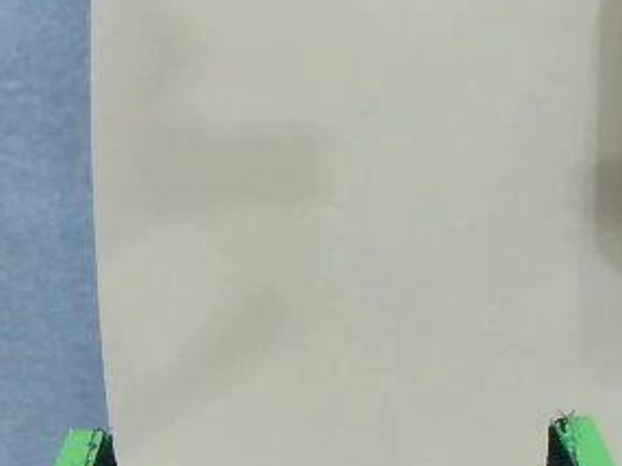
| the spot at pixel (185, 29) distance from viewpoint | 0.295 m |
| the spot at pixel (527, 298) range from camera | 0.341 m |
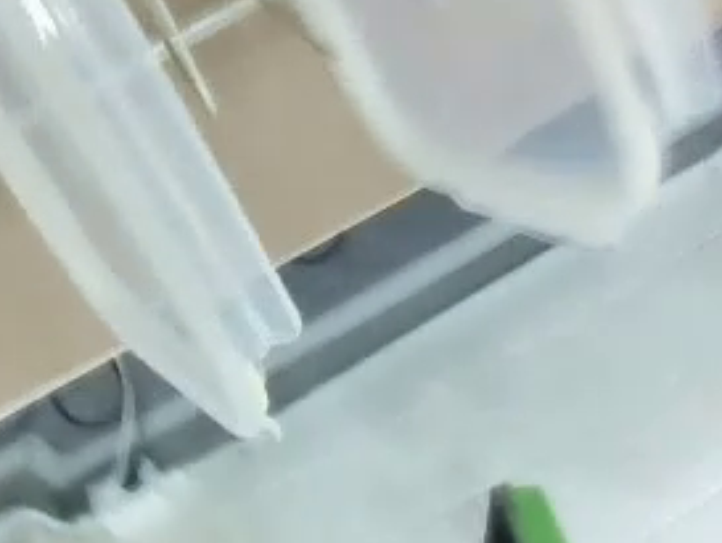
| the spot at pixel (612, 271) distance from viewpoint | 1.666 m |
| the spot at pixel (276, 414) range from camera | 1.796 m |
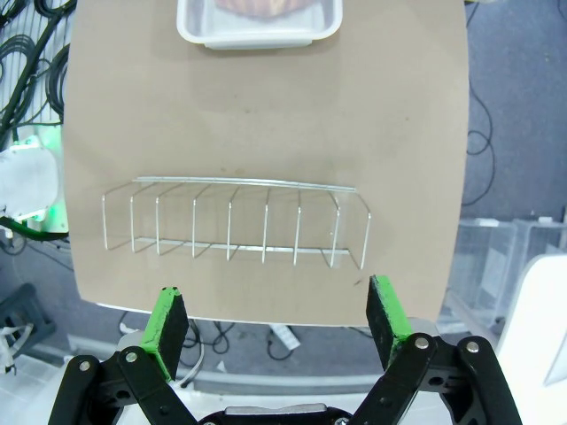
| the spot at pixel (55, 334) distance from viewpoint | 1.652 m |
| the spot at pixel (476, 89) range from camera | 1.174 m |
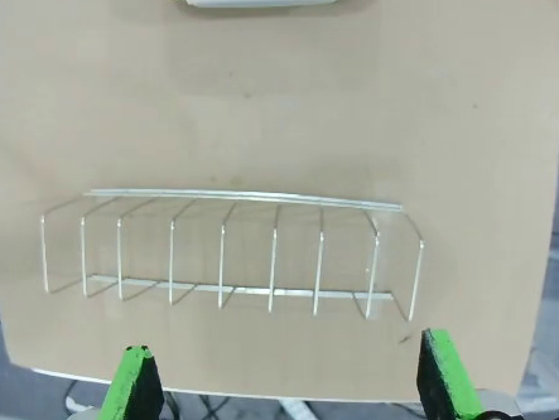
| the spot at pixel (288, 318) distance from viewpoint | 0.427 m |
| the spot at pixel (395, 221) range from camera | 0.409 m |
